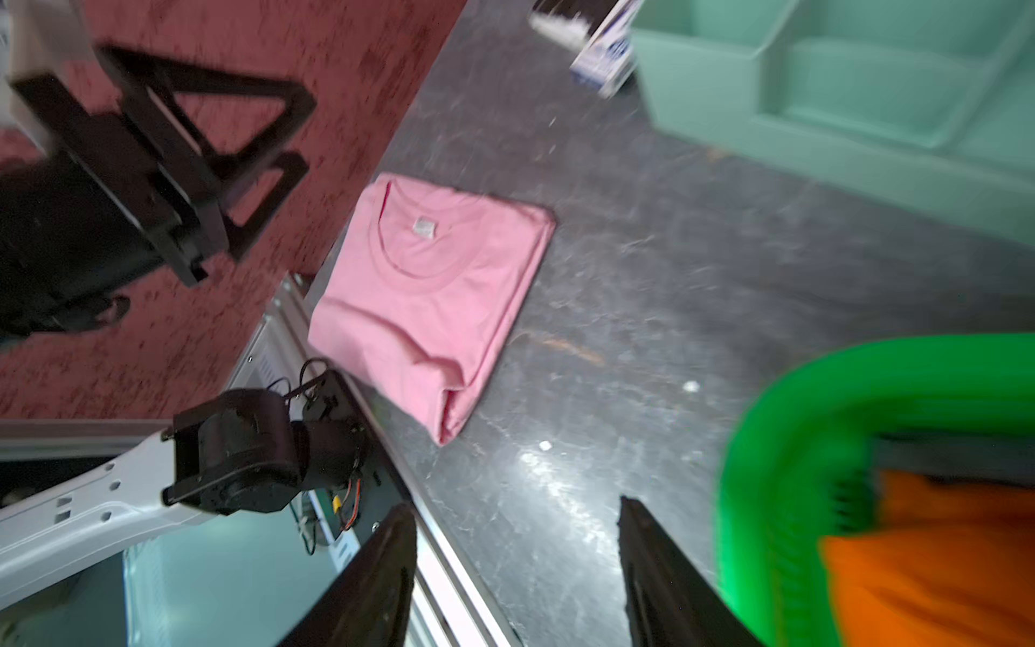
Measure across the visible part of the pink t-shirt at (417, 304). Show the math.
Actual span ≈ 21.1 cm
Edge pixels: (380, 391), (465, 193)
Apparent span = √((465 − 380)² + (391 − 193)²) = 215 px
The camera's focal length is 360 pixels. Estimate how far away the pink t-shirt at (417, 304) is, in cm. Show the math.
Distance = focal length × actual span / apparent span = 360 × 21.1 / 215 = 35.3 cm
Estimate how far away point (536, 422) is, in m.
0.293
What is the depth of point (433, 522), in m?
0.324
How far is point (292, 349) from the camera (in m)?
0.508
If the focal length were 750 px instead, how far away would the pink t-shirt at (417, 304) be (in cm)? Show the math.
Distance = focal length × actual span / apparent span = 750 × 21.1 / 215 = 73.6 cm
